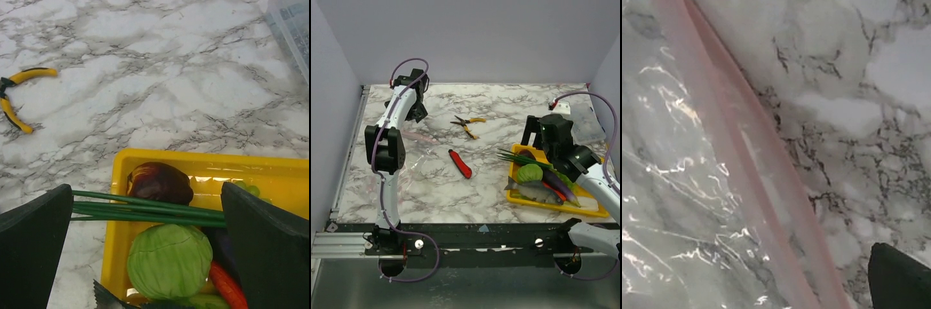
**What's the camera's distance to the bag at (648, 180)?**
Estimated at 0.250 m.

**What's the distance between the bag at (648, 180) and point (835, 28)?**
Around 0.128 m, point to point.

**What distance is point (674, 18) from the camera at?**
It's roughly 0.220 m from the lens.

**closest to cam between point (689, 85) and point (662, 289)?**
Point (689, 85).

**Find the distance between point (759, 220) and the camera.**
It's about 0.242 m away.

